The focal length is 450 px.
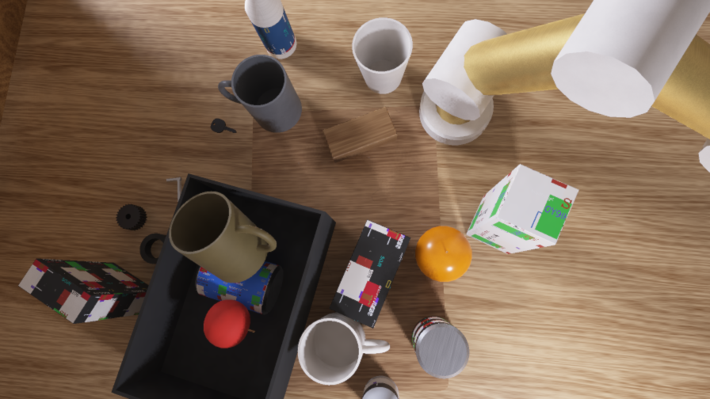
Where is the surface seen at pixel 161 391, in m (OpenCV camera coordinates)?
(-0.266, 0.264, 0.621)

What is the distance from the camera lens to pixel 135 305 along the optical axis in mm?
674

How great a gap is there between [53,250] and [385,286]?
55.6 centimetres

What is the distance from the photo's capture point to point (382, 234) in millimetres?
636

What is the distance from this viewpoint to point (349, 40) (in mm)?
772

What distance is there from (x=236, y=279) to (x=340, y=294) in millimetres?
142

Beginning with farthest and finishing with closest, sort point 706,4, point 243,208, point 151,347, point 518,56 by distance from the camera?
1. point 243,208
2. point 151,347
3. point 518,56
4. point 706,4

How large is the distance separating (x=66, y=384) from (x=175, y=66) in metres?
0.546

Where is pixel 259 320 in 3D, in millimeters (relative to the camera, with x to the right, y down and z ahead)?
(-148, 187, 700)

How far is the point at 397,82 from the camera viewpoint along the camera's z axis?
0.718 metres

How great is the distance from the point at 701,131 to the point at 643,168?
0.271 metres

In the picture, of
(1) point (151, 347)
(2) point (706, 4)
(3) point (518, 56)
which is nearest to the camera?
(2) point (706, 4)

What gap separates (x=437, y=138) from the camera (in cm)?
71.8

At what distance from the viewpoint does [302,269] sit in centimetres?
70.8

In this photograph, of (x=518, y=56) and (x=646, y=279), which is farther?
(x=646, y=279)

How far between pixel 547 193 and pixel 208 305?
518 mm

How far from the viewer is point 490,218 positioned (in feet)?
1.778

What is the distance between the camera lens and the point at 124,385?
23.65 inches

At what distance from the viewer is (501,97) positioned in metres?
0.734

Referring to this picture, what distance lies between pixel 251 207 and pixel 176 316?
20.2 centimetres

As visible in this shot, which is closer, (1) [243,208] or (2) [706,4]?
(2) [706,4]

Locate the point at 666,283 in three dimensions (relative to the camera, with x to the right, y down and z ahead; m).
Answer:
(0.460, 0.123, 0.667)

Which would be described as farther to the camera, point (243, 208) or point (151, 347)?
point (243, 208)
